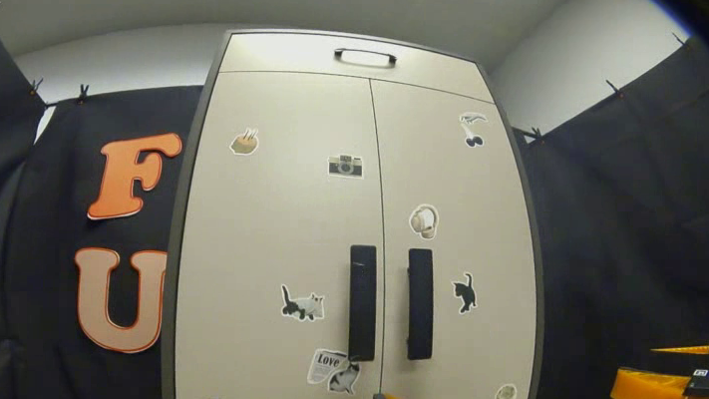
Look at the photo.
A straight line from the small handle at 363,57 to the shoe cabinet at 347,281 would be 47 cm long.
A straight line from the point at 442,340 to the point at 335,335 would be 14 cm long.
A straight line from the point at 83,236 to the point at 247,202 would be 70 cm long.
